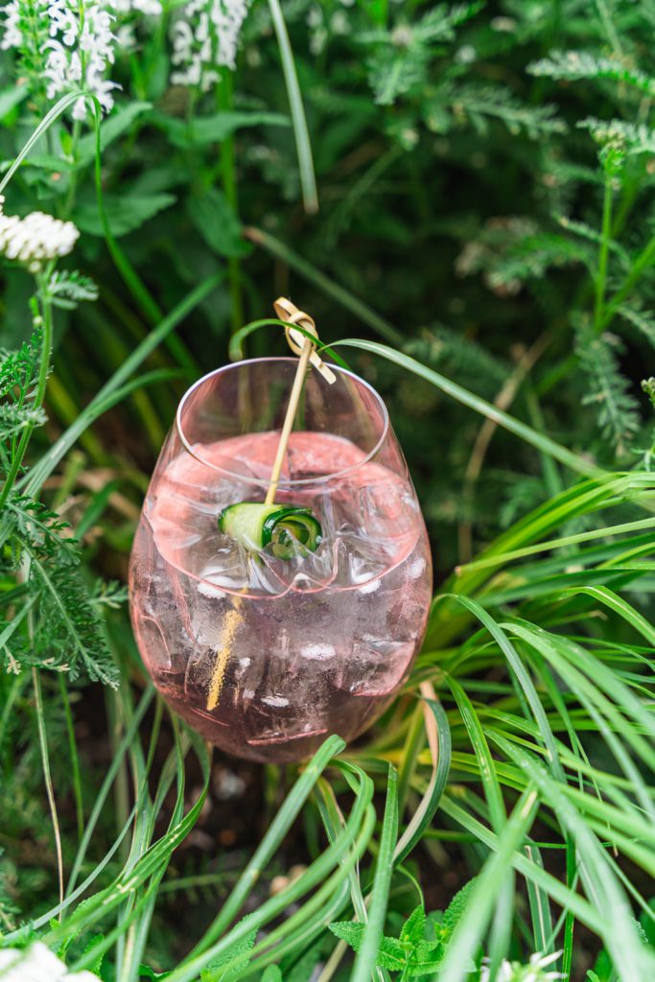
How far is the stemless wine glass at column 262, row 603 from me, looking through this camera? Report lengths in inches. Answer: 16.0 inches
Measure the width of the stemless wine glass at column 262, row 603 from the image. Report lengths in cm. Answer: 8.9 centimetres
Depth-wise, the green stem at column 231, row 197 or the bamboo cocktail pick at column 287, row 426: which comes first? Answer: the bamboo cocktail pick
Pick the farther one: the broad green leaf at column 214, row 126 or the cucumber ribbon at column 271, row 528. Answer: the broad green leaf
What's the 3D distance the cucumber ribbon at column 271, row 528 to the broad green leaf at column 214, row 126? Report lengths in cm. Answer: 20.2 centimetres
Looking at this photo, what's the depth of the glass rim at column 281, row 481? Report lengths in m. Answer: 0.408 metres
